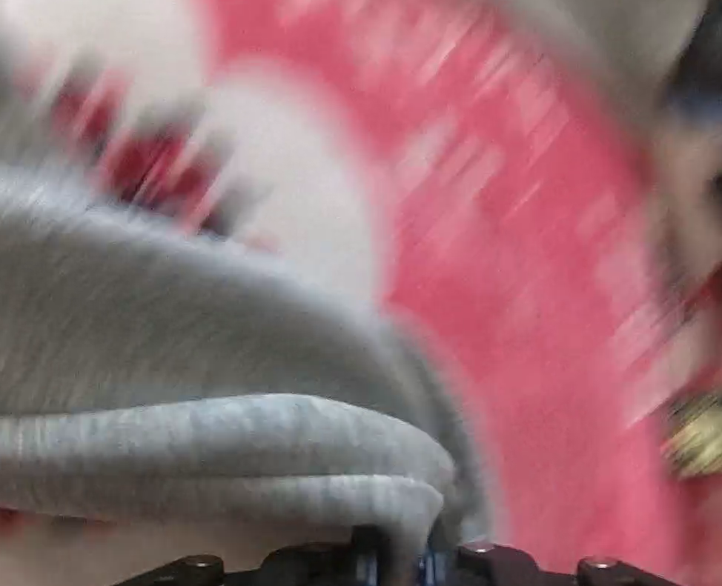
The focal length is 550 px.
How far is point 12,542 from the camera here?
0.361 ft

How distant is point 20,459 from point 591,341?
0.36 meters

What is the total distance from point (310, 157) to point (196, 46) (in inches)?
2.50

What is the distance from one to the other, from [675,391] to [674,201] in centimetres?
20.6

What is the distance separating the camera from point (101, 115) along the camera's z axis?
0.15 meters

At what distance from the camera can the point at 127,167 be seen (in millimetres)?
158

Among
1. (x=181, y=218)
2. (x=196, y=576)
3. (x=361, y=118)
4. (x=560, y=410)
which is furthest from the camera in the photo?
(x=560, y=410)

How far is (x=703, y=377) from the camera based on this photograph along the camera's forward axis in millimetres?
574

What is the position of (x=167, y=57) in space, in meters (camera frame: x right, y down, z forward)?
(-0.068, -0.085, 0.172)

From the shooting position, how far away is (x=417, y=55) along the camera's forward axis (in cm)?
27.2

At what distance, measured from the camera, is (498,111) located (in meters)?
0.32

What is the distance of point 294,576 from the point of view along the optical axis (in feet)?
0.27

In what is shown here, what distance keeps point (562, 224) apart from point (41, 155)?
1.050ft

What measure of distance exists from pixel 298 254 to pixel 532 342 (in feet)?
0.55

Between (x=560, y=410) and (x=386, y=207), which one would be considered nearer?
(x=386, y=207)

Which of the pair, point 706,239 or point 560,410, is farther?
point 706,239

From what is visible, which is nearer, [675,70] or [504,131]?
[504,131]

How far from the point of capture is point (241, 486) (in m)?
0.10

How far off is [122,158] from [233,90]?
2.10 inches

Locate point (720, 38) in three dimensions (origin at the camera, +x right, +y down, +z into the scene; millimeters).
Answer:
(348, -277, 422)

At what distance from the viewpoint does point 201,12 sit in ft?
0.60

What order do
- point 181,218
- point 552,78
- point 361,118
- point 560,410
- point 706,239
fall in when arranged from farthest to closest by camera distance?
point 706,239
point 552,78
point 560,410
point 361,118
point 181,218

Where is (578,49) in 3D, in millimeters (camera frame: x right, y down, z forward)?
(183, -222, 420)
